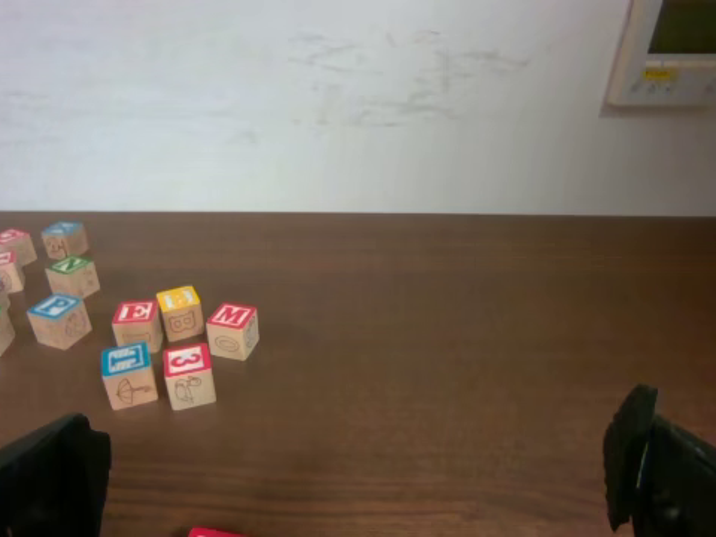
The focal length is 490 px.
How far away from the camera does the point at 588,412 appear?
13.44 inches

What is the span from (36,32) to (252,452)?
51.6cm

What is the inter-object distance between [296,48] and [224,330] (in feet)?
1.109

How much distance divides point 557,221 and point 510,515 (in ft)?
1.457

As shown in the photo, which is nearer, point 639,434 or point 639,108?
point 639,434

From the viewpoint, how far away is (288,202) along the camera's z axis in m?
0.622

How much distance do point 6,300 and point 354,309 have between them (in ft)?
1.000

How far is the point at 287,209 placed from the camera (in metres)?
0.628

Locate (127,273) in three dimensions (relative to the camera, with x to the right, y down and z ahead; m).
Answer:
(-0.234, 0.005, 0.478)

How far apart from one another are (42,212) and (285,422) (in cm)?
49.6

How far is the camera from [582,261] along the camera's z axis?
0.534 meters

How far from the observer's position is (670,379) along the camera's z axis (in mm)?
375

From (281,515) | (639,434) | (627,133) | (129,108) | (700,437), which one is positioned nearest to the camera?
(639,434)

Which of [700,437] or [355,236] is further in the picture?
[355,236]

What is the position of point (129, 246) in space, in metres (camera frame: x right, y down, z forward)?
(-0.259, -0.024, 0.530)

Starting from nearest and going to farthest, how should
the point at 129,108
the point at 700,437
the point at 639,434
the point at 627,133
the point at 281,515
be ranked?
the point at 639,434, the point at 281,515, the point at 700,437, the point at 129,108, the point at 627,133

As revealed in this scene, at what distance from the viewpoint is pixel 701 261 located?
1.786 feet

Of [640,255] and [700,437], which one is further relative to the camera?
[640,255]

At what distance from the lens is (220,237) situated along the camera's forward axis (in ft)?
1.826

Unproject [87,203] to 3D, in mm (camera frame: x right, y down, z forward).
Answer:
(-354, -85, 610)

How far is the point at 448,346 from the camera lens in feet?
1.303

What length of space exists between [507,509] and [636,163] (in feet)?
1.660

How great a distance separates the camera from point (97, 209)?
61.3 centimetres
